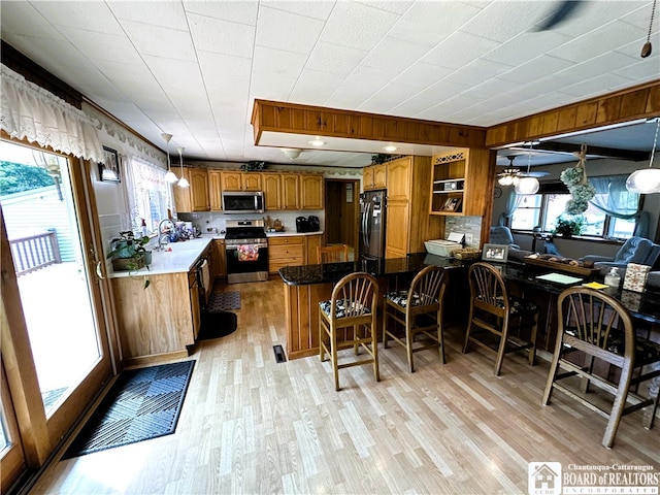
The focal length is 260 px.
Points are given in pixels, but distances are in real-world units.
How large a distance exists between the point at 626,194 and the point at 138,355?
8249mm

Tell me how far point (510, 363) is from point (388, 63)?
2.74 m

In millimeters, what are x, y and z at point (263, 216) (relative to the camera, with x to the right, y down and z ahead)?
(-1438, -680, 5695)

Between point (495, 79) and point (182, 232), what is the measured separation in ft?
15.3

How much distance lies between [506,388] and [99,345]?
3350 mm

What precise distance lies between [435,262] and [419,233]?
69cm

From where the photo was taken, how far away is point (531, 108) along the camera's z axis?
2410 mm

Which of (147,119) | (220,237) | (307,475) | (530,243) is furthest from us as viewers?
(530,243)

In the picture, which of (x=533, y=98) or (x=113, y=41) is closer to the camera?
(x=113, y=41)

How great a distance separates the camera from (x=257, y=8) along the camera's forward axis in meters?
1.14

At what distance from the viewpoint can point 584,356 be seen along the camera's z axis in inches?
87.8

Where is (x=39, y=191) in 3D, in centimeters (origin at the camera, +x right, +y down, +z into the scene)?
(-187, -36, 170)

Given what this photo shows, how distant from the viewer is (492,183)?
3.20m

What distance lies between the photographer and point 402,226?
3.64 meters

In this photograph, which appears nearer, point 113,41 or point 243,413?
point 113,41

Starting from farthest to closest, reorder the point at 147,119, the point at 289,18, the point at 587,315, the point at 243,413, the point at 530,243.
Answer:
1. the point at 530,243
2. the point at 147,119
3. the point at 587,315
4. the point at 243,413
5. the point at 289,18

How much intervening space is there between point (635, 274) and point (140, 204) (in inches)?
195

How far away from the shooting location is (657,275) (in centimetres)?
267

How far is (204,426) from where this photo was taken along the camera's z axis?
179 centimetres

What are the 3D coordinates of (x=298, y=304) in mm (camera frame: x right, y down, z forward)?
(-305, 555, 2555)

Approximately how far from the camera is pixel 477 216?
10.6 feet

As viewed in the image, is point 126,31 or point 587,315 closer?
point 126,31

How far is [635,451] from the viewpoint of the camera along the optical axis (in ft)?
5.27
